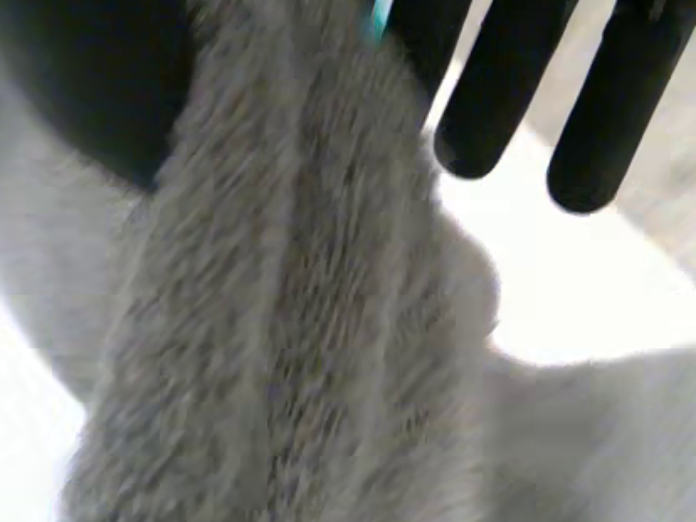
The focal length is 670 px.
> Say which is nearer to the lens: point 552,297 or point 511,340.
point 511,340
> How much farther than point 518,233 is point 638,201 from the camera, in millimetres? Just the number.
123
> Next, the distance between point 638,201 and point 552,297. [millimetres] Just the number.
221
